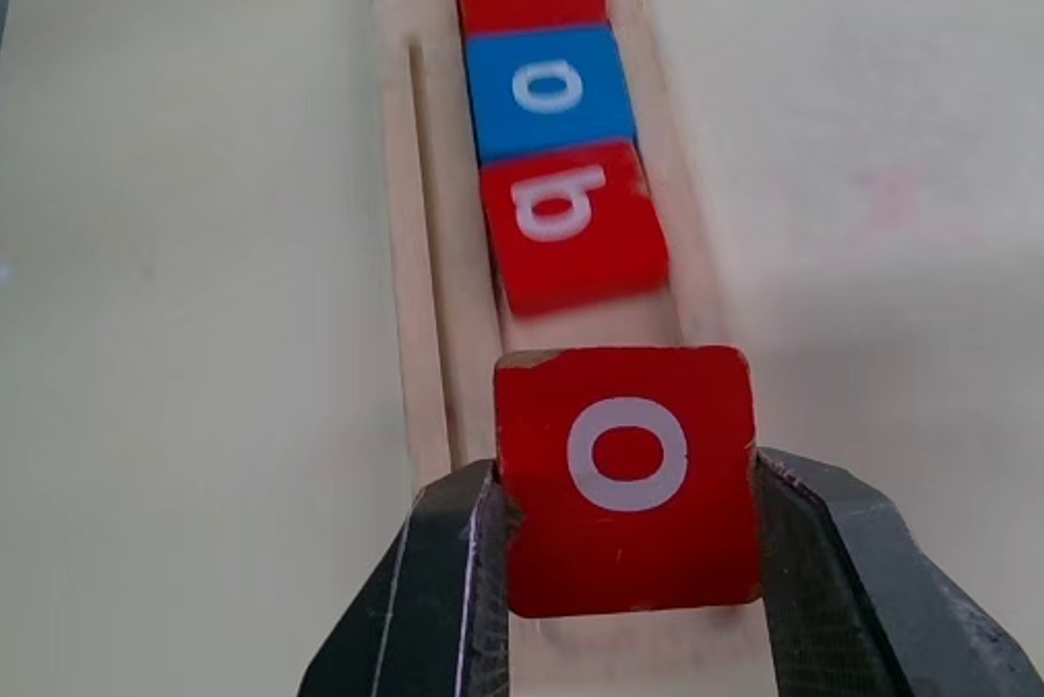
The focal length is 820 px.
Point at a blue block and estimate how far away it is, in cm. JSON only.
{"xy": [548, 89], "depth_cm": 16.7}
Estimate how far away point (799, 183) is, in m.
0.17
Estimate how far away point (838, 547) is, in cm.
7.2
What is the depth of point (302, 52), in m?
0.18
